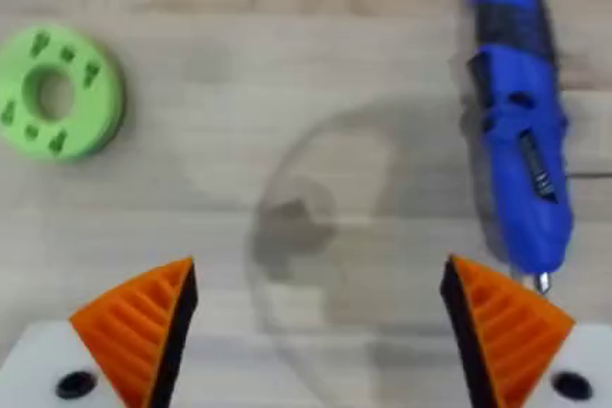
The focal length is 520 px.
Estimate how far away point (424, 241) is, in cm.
38.5
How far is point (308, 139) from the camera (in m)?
0.376
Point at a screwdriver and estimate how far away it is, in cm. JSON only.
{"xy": [513, 70], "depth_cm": 32.9}
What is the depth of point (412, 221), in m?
0.383
